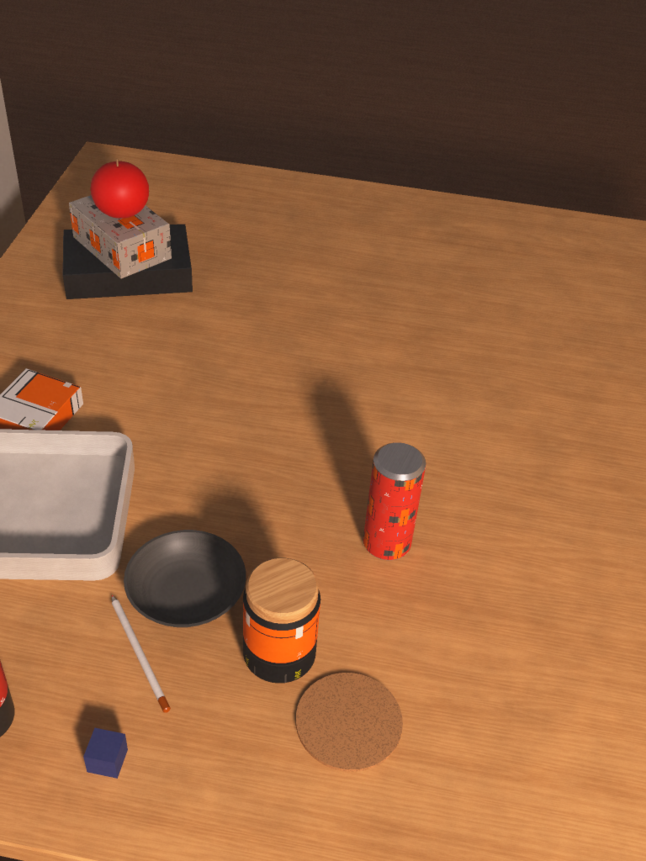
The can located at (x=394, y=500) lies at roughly 40 inches from the camera.
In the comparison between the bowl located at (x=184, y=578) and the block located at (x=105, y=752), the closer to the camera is the block.
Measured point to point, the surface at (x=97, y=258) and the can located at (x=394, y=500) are 24 inches apart.
